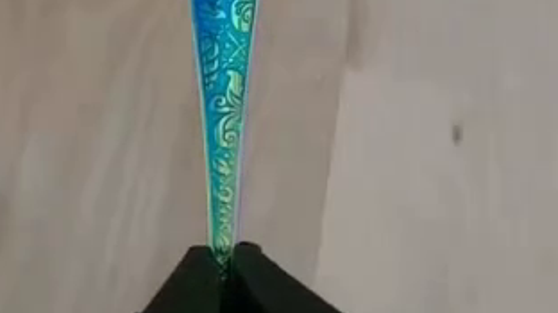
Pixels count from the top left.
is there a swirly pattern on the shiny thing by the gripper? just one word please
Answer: yes
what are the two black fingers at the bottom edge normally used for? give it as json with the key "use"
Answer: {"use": "gripping and holding objects"}
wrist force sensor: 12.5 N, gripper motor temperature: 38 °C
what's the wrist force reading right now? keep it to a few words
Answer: it's 12.5 N
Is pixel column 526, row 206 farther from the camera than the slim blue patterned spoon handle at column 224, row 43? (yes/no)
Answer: yes
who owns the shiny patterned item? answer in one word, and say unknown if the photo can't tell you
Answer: unknown
